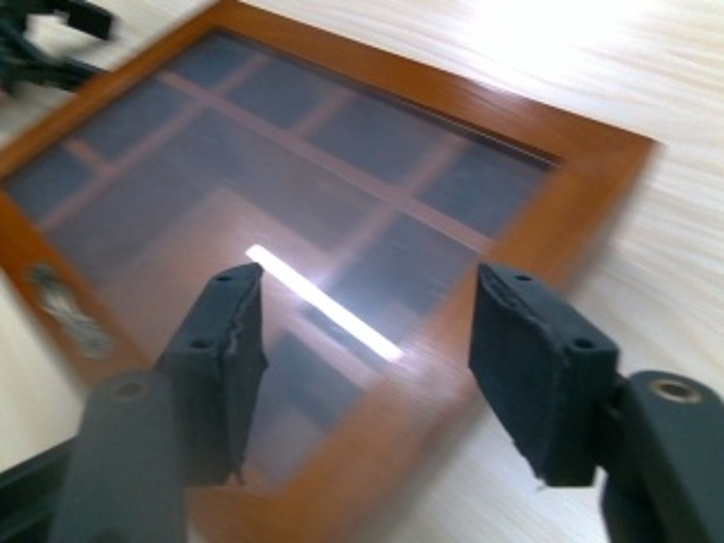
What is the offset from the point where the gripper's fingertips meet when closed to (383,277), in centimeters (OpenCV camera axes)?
(0.8, -0.4, 7.5)

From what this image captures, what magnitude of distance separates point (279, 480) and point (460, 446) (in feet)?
0.278

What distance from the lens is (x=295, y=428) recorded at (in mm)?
158

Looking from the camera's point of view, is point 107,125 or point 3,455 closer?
point 3,455

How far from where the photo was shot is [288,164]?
0.753 ft

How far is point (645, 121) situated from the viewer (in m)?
0.274

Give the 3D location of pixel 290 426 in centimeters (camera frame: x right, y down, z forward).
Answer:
(-2.3, 5.0, 15.9)

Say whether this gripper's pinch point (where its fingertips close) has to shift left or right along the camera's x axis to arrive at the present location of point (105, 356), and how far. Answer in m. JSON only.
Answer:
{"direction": "left", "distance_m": 0.095}

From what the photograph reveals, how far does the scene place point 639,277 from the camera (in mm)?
227

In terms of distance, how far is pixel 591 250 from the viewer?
19.9 cm

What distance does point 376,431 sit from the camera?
0.147m

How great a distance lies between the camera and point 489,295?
9.4 centimetres

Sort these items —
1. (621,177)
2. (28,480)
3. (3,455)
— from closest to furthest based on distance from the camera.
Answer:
(28,480)
(621,177)
(3,455)

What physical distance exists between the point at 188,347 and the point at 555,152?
0.181 m

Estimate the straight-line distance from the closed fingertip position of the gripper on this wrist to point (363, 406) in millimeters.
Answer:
56

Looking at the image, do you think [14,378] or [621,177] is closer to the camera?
[621,177]

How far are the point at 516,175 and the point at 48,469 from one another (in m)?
0.190

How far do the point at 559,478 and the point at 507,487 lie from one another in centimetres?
12.1

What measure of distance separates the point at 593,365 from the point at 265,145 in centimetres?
19.8

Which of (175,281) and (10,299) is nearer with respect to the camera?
(175,281)

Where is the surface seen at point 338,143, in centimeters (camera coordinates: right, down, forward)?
(-1.2, -6.0, 23.1)

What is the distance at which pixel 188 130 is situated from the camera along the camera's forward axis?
253 mm

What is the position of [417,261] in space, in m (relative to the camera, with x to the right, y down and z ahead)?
(0.021, -0.004, 0.190)

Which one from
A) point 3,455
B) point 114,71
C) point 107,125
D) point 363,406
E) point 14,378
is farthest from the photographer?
point 114,71

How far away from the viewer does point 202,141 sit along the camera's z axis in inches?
9.70

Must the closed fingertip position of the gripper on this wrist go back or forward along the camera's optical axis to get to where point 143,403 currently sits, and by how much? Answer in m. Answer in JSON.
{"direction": "back", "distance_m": 0.052}

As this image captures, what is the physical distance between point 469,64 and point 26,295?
0.934 feet
